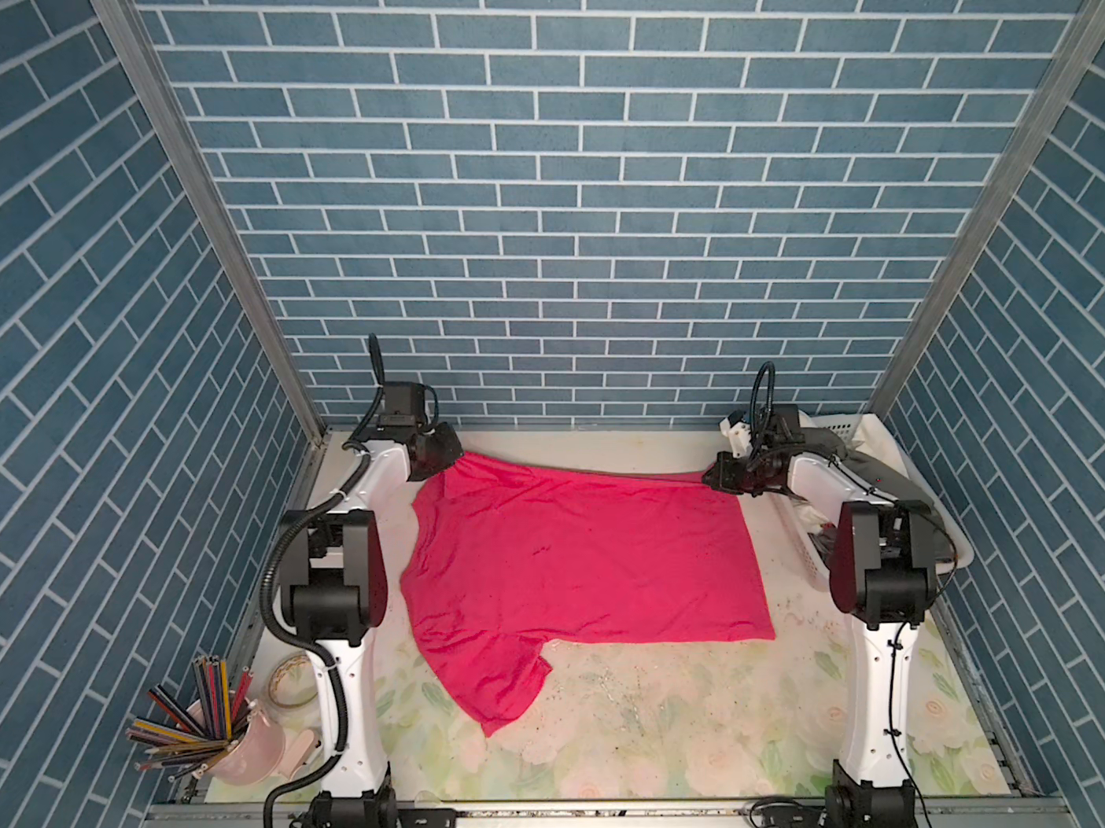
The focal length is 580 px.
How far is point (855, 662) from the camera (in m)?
0.661
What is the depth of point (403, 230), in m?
0.933
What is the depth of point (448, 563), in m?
1.013
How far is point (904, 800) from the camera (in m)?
0.663
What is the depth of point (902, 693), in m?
0.649
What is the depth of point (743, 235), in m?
0.944
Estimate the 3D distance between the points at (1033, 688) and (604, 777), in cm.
63.3
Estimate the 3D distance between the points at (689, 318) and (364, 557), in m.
0.746
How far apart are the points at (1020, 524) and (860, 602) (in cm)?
41.4
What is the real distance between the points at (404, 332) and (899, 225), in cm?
86.5
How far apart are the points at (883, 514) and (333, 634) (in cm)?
62.7
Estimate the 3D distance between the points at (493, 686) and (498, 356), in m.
0.611
